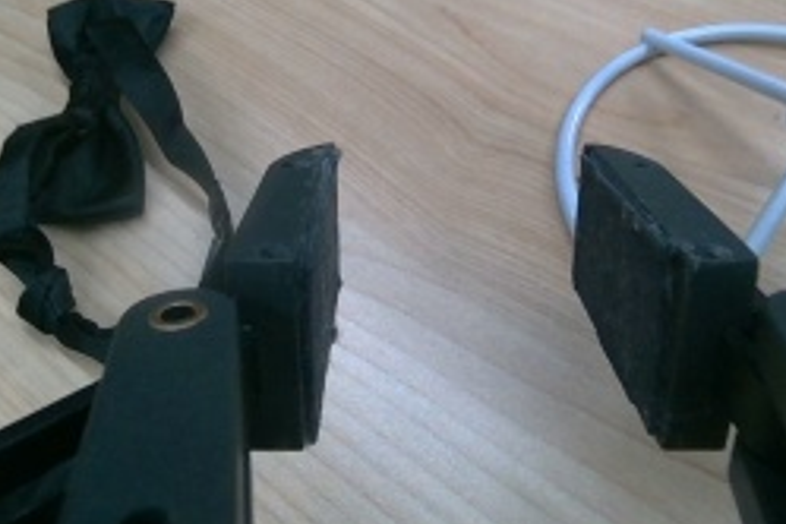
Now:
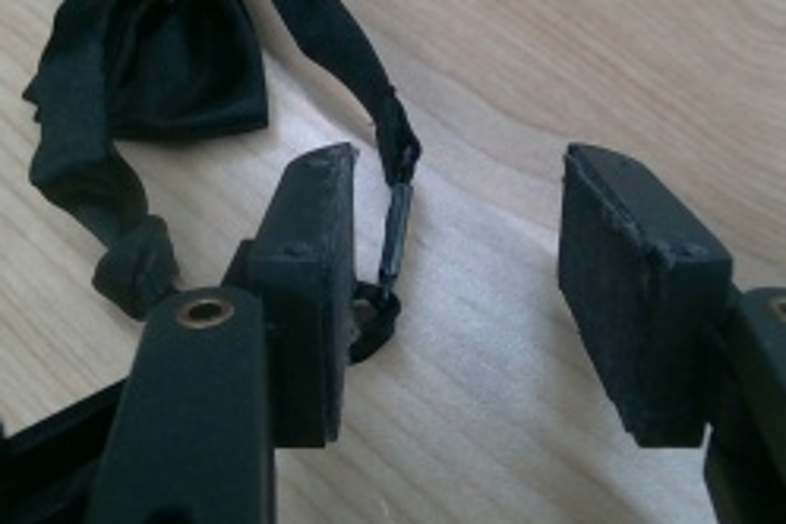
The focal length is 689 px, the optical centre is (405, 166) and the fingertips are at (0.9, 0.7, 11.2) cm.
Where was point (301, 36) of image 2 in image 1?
[165, 153]
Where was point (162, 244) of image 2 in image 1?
[62, 284]
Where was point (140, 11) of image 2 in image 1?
[58, 139]
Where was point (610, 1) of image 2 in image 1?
[380, 129]
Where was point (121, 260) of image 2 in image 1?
[35, 293]
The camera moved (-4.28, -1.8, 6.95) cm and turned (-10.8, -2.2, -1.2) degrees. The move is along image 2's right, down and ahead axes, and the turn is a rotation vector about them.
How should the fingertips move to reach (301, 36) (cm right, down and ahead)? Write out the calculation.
In image 1: (165, 153)
Lens distortion: small
Without the rotation = (165, 153) rotated by (10.8, 2.2, 1.2) degrees = (191, 17)
Shift in x = 191 - 301 = -110 px
Pixels from centre = 191 - 405 = -214 px
Depth = (focal length × move right - pixels from centre × move ahead) / shift = (689 × (-4.28) - (-214) × 6.95) / (-110) = (-2948.92 - (-1487.3)) / (-110) = -1461.62 / (-110) = 13.3 cm
Right of the camera = (x - centre x) × depth / focal length = (301 - 405) × 13.3 / 689 = -2.0 cm
Down from the camera = (y - centre y) × depth / focal length = (36 - 166) × 13.3 / 689 = -2.5 cm
From the fingertips = (right, down, depth) - fingertips = (-2.0, -2.5, 13.3) - (0.9, 0.7, 11.2) = (-2.9, -3.2, 2.1) cm
Would the fingertips close on that exact spot? no
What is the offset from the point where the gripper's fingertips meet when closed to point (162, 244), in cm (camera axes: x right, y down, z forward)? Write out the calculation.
In image 1: (62, 284)
Lens distortion: small
Without the rotation = (62, 284) rotated by (10.8, 2.2, 1.2) degrees = (98, 145)
Shift in y = 145 - 244 = -99 px
Pixels from centre = 145 - 166 = -21 px
Depth = (focal length × move down - pixels from centre × move ahead) / shift = (689 × (-1.8) - (-21) × 6.95) / (-99) = (-1240.2 - (-145.95)) / (-99) = -1094.25 / (-99) = 11.1 cm
Right of the camera = (x - centre x) × depth / focal length = (162 - 405) × 11.1 / 689 = -3.9 cm
Down from the camera = (y - centre y) × depth / focal length = (244 - 166) × 11.1 / 689 = 1.3 cm
From the fingertips = (right, down, depth) - fingertips = (-3.9, 1.3, 11.1) - (0.9, 0.7, 11.2) = (-4.8, 0.6, -0.1) cm
Would the fingertips close on that exact spot? maybe
